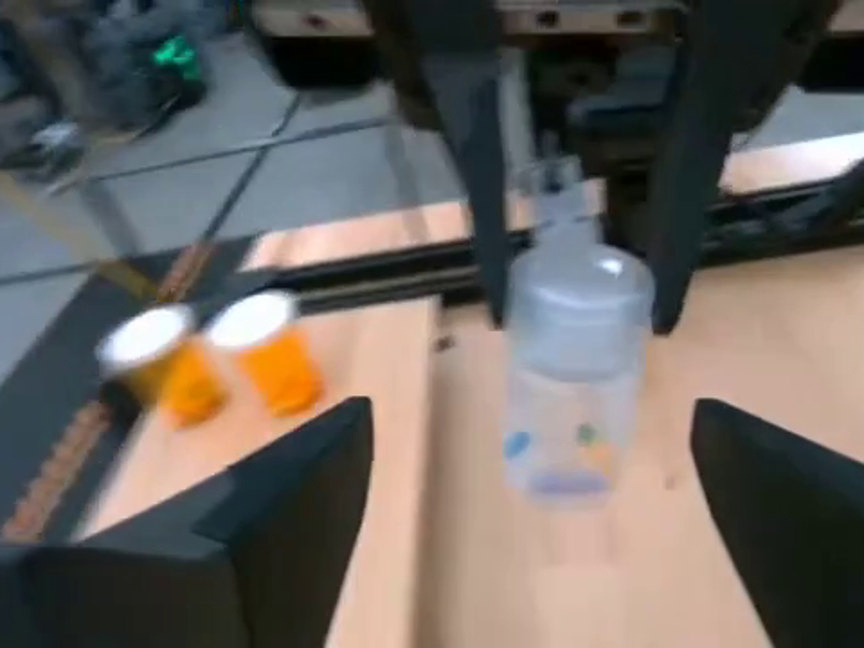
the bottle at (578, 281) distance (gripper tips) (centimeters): 3
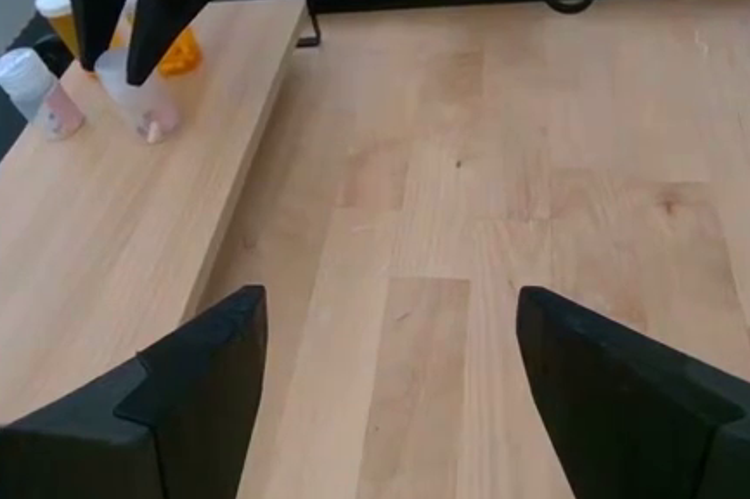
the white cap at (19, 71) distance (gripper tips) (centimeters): 36
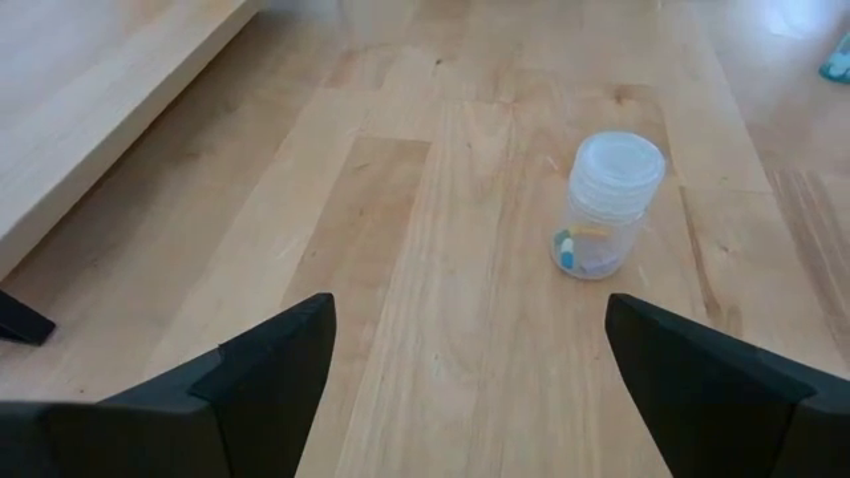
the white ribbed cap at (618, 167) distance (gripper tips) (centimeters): 9
